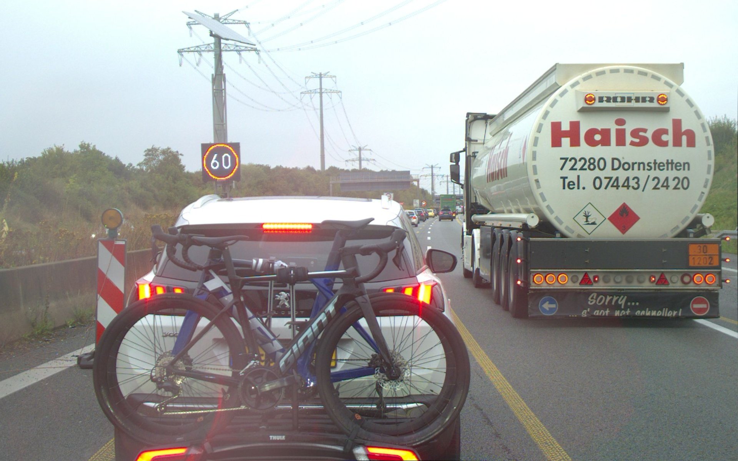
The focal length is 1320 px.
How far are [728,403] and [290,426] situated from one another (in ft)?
18.7

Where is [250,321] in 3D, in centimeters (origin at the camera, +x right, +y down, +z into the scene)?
(-53, 43, 599)

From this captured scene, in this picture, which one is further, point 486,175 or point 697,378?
point 486,175

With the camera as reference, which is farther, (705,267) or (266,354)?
(705,267)

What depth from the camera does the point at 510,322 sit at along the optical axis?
693 inches

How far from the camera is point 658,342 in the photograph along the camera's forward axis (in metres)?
15.1

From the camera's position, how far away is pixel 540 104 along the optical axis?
20048mm

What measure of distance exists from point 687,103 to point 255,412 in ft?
37.2

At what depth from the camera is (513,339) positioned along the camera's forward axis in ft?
50.3

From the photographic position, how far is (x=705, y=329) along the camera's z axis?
1663cm

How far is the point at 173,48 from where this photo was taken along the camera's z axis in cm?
1246

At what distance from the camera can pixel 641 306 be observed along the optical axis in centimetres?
1605

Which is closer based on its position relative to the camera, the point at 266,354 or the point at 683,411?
the point at 266,354

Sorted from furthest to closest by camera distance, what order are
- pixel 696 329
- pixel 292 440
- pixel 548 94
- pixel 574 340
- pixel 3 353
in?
1. pixel 548 94
2. pixel 696 329
3. pixel 574 340
4. pixel 3 353
5. pixel 292 440

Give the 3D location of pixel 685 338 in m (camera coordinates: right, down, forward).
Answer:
(3.78, 1.33, 15.60)

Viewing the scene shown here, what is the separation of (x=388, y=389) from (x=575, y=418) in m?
4.08

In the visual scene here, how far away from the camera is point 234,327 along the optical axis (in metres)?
6.00

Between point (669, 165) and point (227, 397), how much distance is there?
35.4 feet

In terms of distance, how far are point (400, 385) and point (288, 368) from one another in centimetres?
52

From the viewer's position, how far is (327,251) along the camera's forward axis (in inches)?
248

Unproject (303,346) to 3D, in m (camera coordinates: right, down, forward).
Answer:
(-0.30, 0.57, 6.29)

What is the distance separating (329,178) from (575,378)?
6.70m

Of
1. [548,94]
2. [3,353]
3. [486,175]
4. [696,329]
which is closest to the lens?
[3,353]
